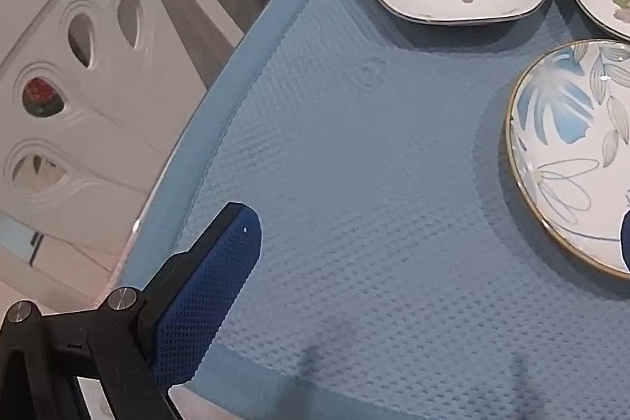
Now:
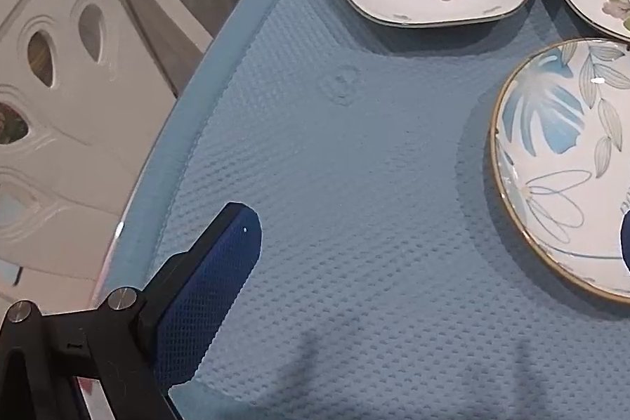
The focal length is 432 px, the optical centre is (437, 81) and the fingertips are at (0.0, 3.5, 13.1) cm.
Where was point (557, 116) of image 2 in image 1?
[568, 109]
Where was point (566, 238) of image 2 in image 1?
[574, 220]
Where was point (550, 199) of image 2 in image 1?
[559, 183]
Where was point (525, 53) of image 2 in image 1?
[540, 52]
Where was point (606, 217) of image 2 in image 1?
[611, 203]
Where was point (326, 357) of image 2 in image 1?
[344, 323]
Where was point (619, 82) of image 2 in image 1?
[627, 81]
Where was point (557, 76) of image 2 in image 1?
[569, 73]
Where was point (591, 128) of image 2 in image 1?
[600, 122]
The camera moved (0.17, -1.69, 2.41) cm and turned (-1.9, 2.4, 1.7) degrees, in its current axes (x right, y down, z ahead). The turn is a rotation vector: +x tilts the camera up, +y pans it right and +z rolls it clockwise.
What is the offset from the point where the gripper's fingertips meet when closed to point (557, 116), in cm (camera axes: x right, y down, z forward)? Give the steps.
Match in image 1: (568, 109)
Lens distortion: small
Corrected for the turn = (568, 109) rotated by (1.9, -2.4, -1.7) degrees = (549, 91)
Parallax in y = 91 − 116 = -25 px
Pixels from centre = 91 − 81 = 10 px
Depth = (focal length × move down − pixels from centre × move ahead) ÷ parallax = (432 × (-1.69) − 10 × 2.41) ÷ (-25) = (-730.08 − 24.1) ÷ (-25) = -754.18 ÷ (-25) = 30.2 cm
Right of the camera ≈ 8.6 cm
Down from the camera ≈ 2.5 cm
From the fingertips = (right, down, depth) − fingertips = (8.6, 2.5, 30.2) − (0.0, 3.5, 13.1) = (8.6, -1.0, 17.1) cm
Would closing now pinch that exact spot? no
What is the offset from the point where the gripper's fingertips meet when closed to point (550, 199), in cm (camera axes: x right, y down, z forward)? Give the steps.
Match in image 1: (559, 183)
Lens distortion: small
Corrected for the turn = (559, 183) rotated by (1.9, -2.4, -1.7) degrees = (542, 164)
Parallax in y = 164 − 199 = -35 px
Pixels from centre = 164 − 81 = 83 px
Depth = (focal length × move down − pixels from centre × move ahead) ÷ parallax = (432 × (-1.69) − 83 × 2.41) ÷ (-35) = (-730.08 − 200.03) ÷ (-35) = -930.11 ÷ (-35) = 26.6 cm
Right of the camera ≈ 7.3 cm
Down from the camera ≈ 7.6 cm
From the fingertips = (right, down, depth) − fingertips = (7.3, 7.6, 26.6) − (0.0, 3.5, 13.1) = (7.3, 4.1, 13.5) cm
Would closing now pinch that exact spot? no
